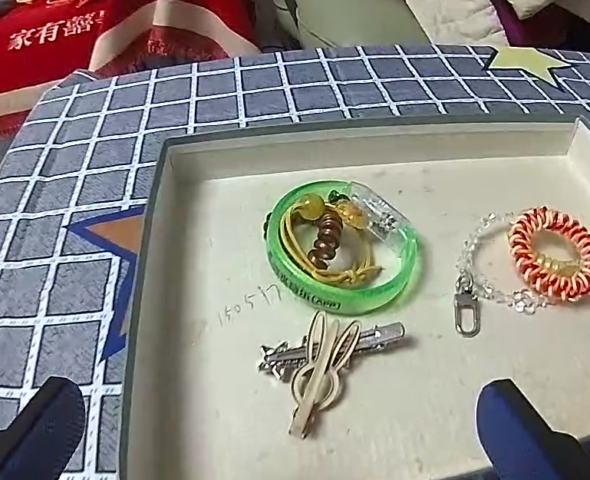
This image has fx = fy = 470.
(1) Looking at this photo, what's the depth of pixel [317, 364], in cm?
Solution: 19.4
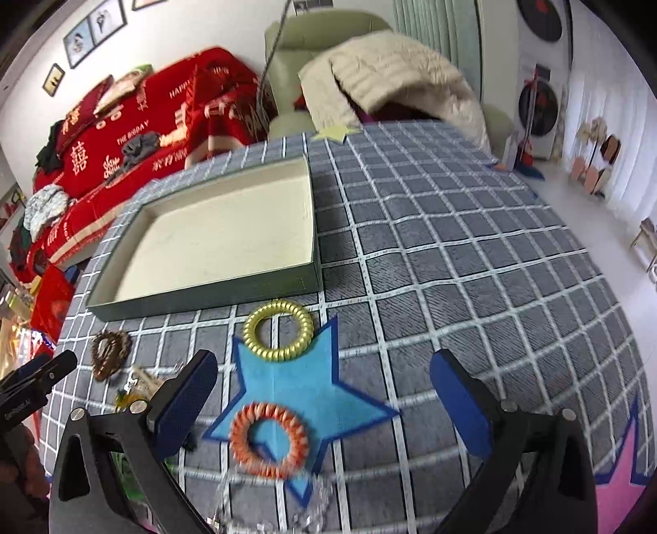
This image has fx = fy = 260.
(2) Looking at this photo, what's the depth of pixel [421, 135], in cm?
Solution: 41.8
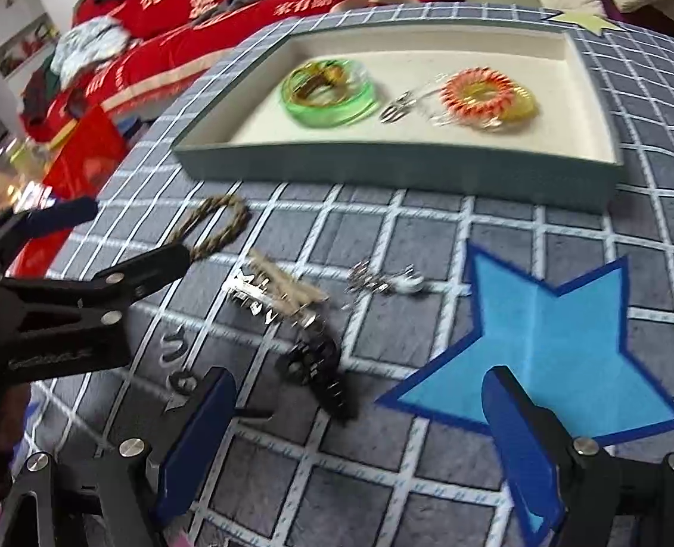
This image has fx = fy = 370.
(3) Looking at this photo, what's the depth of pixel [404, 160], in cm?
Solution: 18.3
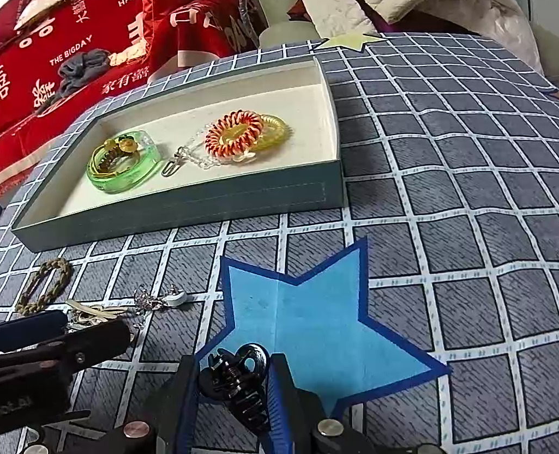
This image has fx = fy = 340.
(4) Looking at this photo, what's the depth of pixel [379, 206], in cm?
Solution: 20.4
